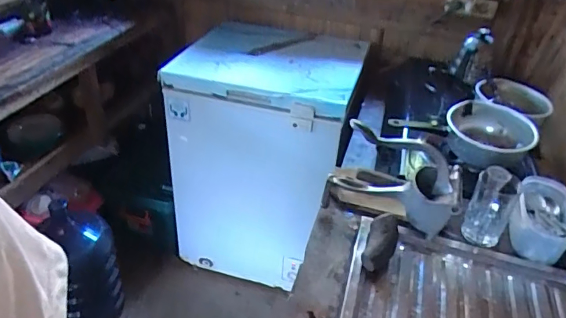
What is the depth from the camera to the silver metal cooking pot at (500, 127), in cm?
108.6
